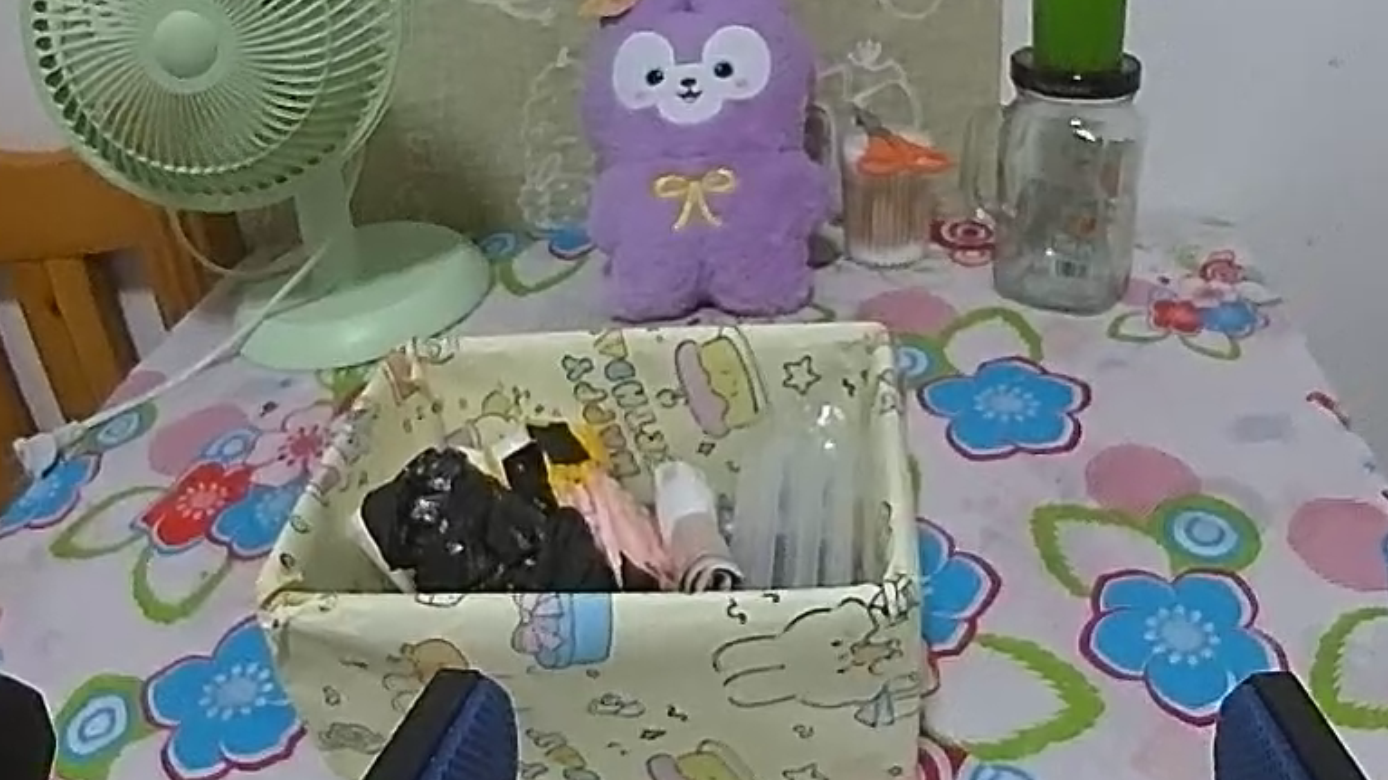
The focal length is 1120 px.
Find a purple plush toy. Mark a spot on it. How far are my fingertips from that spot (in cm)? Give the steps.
Where the fingertips would meet: at (871, 701), depth: about 12.9 cm
Purple plush toy: at (694, 98), depth: about 60.3 cm
Ahead = object depth - fingertip depth = 60.3 - 12.9 = 47.4 cm
Right of the fingertips: about -9.5 cm
Down from the fingertips: about -20.1 cm
Straight-line distance = sqrt(ahead^2 + right^2 + down^2) = sqrt(47.4^2 + (-9.5)^2 + (-20.1)^2) = 52.4 cm
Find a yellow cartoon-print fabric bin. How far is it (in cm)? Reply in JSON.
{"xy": [654, 703], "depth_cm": 30.4}
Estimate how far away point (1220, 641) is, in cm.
40.5
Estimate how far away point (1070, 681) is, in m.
0.391
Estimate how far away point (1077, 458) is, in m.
0.509
